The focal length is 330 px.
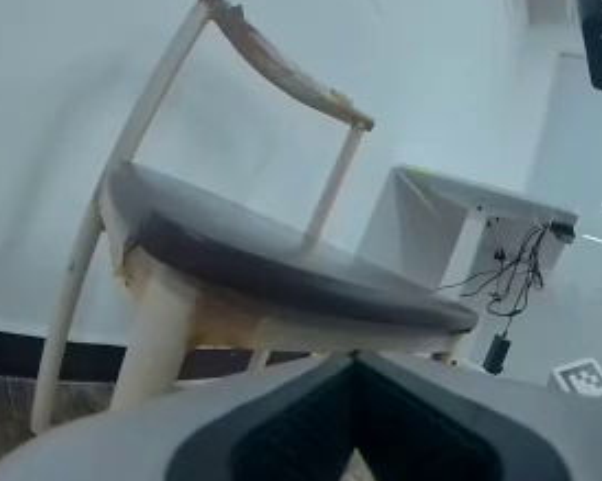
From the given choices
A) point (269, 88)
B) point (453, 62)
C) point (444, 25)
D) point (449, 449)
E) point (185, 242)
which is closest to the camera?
point (449, 449)

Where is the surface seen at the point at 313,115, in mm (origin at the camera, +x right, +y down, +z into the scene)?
(26, -306, 773)

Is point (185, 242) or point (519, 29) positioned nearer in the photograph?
point (185, 242)

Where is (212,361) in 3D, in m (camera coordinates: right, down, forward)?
(-0.219, 0.296, 0.799)

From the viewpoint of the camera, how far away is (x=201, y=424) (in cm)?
7.4

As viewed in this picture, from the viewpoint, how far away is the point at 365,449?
0.346 feet

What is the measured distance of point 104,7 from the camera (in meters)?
0.397

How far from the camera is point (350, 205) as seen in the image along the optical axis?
0.998m

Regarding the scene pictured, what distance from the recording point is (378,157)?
1.021 m

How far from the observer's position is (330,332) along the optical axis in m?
0.200

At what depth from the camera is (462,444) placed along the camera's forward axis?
0.067 metres

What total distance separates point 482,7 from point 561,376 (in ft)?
5.724

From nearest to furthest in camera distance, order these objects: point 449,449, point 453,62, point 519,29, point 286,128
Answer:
point 449,449 < point 286,128 < point 453,62 < point 519,29

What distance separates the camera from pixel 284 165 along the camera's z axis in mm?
765

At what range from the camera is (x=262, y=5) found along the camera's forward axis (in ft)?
1.856

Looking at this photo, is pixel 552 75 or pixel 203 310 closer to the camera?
pixel 203 310

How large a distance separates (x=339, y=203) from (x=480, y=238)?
0.499 meters

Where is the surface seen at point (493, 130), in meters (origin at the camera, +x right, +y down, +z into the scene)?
(1.187, -0.667, 1.765)

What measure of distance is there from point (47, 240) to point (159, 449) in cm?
55.1

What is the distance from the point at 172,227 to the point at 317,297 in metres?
0.079

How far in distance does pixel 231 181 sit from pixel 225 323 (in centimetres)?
55.1

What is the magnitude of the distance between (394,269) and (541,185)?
52.74 inches

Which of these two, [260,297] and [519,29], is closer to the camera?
[260,297]
